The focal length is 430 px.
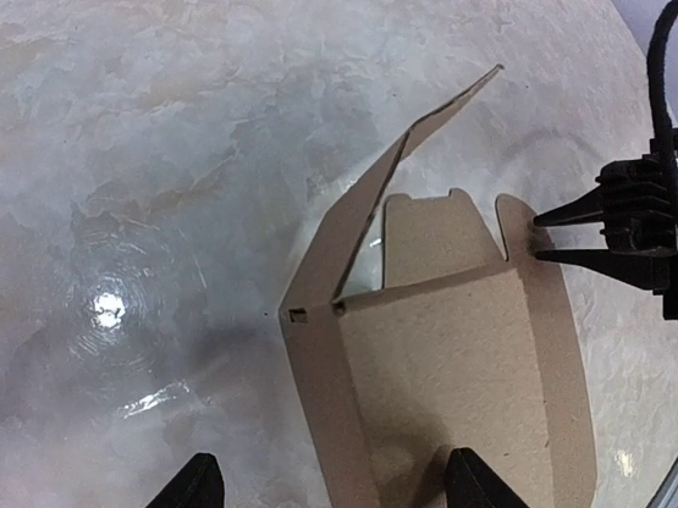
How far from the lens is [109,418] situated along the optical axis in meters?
0.151

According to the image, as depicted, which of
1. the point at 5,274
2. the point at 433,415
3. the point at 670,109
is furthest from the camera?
the point at 670,109

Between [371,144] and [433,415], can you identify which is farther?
[371,144]

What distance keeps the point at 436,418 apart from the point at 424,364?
0.014 metres

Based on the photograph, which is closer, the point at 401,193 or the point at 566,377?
the point at 401,193

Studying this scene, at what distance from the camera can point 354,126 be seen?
0.224 m

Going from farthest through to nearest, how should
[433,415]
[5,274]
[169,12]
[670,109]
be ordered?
[670,109] > [169,12] > [5,274] > [433,415]

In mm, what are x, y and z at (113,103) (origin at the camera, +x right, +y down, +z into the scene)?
(-106, -72, 176)

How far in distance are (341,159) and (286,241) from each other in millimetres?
53

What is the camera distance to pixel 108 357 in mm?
156

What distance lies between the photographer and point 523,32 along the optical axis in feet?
1.026

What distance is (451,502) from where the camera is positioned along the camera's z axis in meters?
0.089

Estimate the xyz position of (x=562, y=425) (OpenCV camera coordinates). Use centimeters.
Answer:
(14.7, 11.2, 24.2)

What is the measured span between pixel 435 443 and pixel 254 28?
0.713 feet

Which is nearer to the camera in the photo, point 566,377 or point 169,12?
point 169,12

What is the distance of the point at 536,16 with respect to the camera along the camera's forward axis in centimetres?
33.1

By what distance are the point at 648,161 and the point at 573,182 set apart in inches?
6.63

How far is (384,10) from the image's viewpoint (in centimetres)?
25.2

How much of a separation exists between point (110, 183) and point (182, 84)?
0.200ft

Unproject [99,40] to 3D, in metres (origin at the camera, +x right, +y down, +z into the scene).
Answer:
(-0.121, -0.109, 0.177)

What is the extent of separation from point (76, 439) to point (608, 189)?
235 millimetres

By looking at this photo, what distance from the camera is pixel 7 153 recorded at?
15.2 centimetres

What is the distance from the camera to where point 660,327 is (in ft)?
1.029
